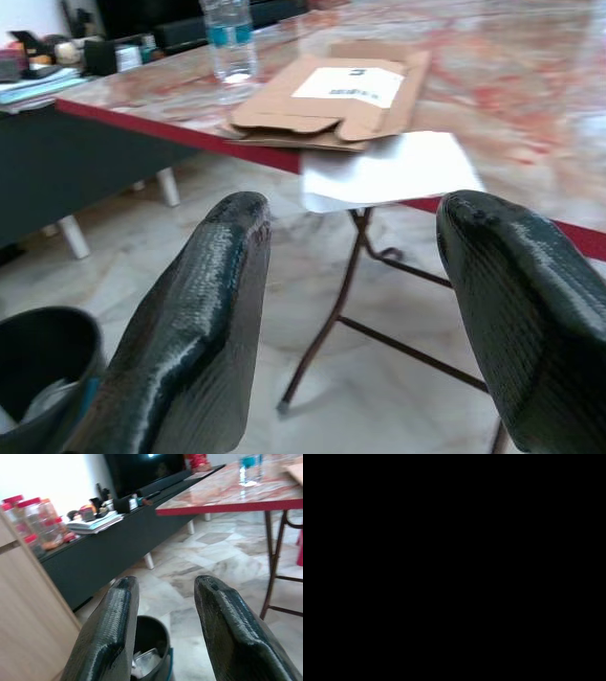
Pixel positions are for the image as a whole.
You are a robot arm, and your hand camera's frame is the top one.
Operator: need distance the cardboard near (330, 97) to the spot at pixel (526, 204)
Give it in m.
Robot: 0.218 m
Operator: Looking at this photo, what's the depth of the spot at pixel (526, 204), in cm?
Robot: 26.5 cm
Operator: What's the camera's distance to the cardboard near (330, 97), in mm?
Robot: 414 mm
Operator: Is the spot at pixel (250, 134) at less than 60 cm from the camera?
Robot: Yes
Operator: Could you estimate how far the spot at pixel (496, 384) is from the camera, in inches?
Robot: 3.0 in
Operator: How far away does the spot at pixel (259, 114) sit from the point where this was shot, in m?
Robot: 0.390 m
